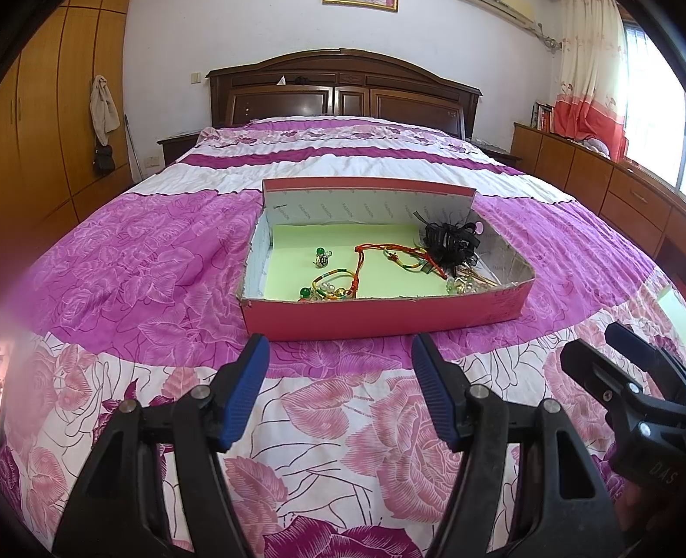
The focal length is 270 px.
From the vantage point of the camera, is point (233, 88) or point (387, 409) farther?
point (233, 88)

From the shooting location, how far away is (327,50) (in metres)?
1.336

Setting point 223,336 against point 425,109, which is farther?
point 425,109

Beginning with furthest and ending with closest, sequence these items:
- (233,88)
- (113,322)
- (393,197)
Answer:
(233,88) > (393,197) > (113,322)

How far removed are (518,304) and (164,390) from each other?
1.068ft

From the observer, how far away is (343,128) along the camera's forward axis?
1.216 meters

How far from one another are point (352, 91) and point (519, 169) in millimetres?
1502

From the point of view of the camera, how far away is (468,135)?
5.811 ft

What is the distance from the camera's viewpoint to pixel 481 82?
1516 millimetres

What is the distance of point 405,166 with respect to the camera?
693mm

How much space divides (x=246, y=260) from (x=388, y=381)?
0.152 m

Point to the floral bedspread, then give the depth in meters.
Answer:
[147, 265], 0.258 meters

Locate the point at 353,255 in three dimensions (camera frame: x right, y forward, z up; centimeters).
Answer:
(1.2, 31.7, 2.8)

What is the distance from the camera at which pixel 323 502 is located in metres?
0.114

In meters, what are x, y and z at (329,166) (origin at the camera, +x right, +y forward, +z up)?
(-0.031, 0.597, 0.267)

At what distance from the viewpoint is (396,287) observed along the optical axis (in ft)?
0.895

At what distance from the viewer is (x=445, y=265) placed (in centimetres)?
29.8

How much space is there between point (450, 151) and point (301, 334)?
1236 mm
